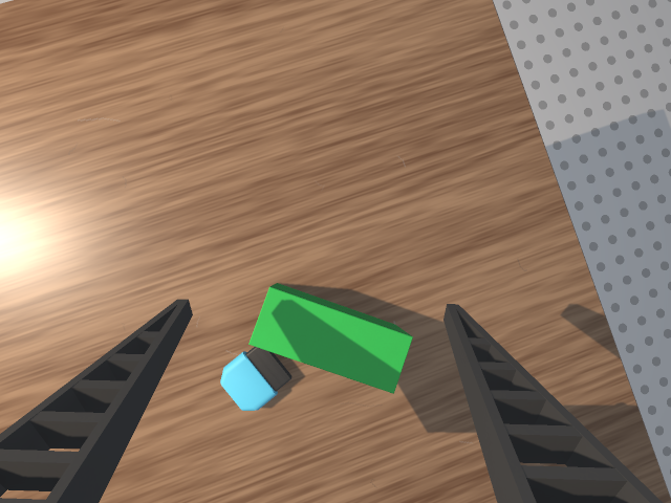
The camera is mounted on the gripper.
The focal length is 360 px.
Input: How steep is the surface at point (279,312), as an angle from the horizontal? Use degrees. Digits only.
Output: 0
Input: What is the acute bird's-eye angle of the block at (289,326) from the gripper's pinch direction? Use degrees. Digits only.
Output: 19
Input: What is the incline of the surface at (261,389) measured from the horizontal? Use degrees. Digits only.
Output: 0
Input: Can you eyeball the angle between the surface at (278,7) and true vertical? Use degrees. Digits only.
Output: 90
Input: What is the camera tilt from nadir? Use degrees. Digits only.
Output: 4
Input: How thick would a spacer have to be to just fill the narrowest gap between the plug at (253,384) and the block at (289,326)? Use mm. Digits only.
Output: 4
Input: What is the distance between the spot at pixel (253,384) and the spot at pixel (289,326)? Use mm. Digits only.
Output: 51
